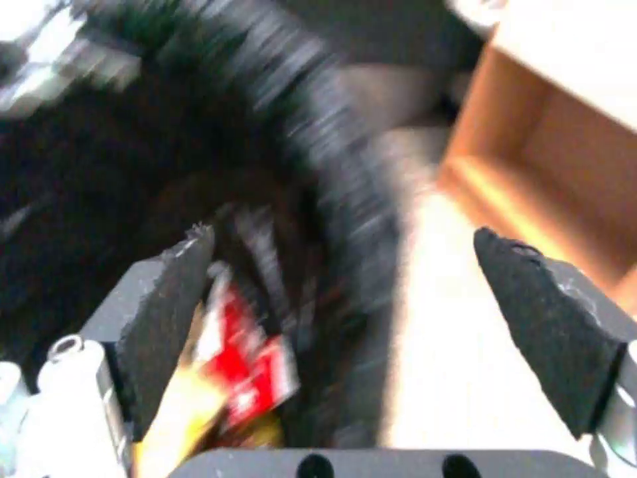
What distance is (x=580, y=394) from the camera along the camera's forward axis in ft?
0.258

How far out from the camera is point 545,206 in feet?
2.426

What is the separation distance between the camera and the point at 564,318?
3.25 inches

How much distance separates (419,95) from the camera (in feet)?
3.168

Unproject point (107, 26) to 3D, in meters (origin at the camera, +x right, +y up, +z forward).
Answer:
(-0.118, 0.088, 0.177)

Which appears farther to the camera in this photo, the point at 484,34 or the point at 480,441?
the point at 484,34

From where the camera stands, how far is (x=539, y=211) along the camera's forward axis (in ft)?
2.346

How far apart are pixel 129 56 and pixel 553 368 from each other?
230 mm

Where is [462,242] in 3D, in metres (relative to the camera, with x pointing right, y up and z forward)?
(0.310, -0.005, 0.699)

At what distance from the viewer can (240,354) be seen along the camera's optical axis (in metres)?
0.278

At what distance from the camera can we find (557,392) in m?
0.086

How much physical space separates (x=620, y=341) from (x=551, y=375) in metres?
0.021

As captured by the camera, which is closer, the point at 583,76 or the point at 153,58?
the point at 153,58

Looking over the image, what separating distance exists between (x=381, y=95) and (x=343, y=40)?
24.0 cm

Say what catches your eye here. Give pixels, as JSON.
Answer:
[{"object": "wrapper", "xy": [256, 372]}]

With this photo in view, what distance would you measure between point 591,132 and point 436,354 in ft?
2.084

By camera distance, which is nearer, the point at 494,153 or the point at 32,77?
the point at 32,77

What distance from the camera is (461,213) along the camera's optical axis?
76.7 centimetres
